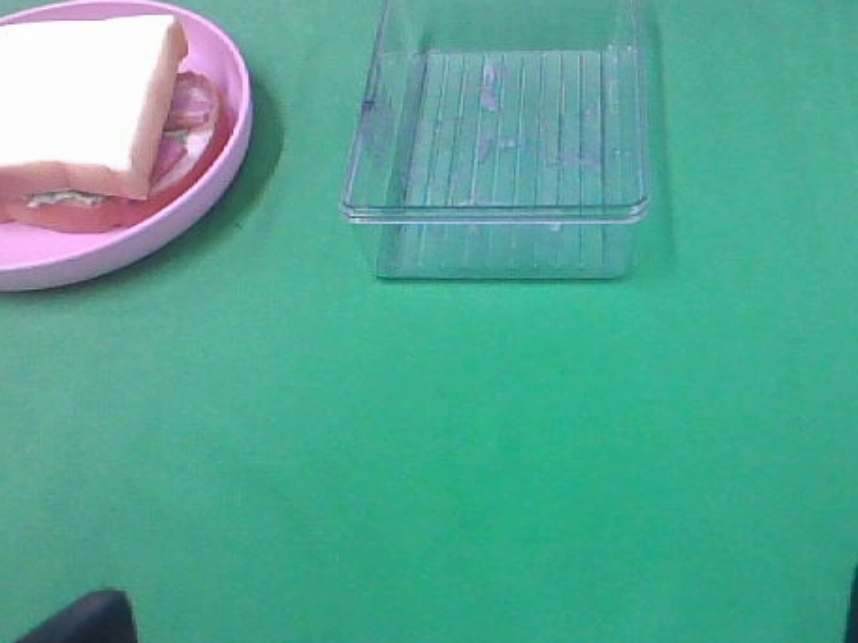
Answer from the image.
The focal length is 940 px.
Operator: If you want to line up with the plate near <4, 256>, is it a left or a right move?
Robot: left
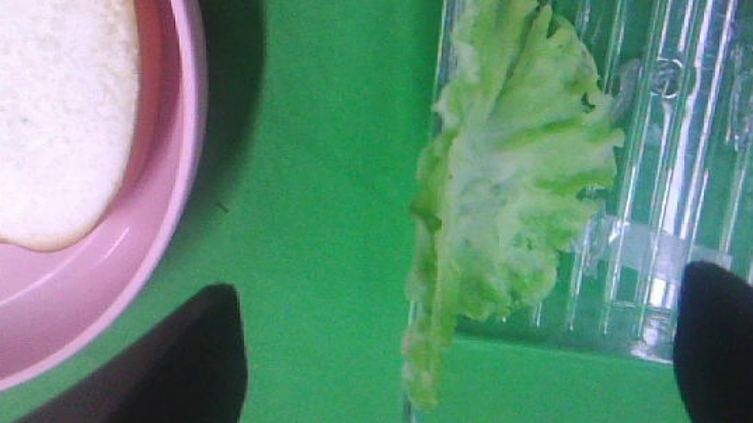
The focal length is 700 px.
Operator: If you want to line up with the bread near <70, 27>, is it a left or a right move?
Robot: left
